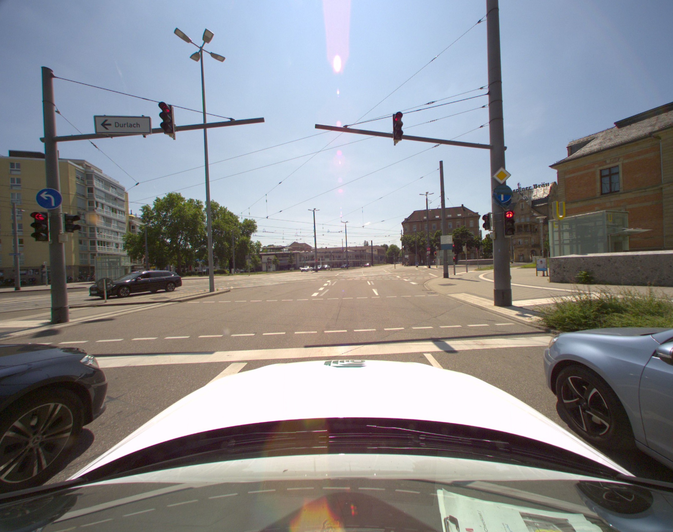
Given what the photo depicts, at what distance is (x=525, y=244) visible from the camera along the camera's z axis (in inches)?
3053

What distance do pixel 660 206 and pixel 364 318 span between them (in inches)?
1173

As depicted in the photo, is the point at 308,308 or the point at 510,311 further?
the point at 308,308

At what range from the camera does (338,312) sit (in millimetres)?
8300

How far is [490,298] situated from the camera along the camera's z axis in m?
9.97

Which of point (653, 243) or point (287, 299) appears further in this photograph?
point (653, 243)

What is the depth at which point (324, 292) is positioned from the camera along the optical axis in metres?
14.6

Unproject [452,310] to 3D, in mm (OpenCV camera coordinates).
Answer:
(3655, 1478, 8285)

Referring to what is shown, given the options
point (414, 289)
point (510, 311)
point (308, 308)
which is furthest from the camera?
point (414, 289)

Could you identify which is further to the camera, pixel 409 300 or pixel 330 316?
pixel 409 300

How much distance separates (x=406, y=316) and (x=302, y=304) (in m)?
4.48

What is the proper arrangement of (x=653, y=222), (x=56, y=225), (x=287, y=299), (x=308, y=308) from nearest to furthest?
1. (x=308, y=308)
2. (x=287, y=299)
3. (x=653, y=222)
4. (x=56, y=225)

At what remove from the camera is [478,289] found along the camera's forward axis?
13208mm

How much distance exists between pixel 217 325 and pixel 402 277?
20.5 meters

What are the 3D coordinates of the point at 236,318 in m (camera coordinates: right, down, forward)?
(-3.14, 1.60, 7.52)

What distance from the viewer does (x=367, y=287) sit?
55.3ft

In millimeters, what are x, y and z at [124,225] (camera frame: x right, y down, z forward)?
(-56311, -10107, 65502)

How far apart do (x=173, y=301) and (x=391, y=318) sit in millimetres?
9804

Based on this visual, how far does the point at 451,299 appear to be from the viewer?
10642mm

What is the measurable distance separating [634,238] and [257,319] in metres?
32.1

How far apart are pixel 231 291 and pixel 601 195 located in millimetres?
33594

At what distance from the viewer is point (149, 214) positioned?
195ft

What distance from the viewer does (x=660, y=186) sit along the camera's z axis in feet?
66.1
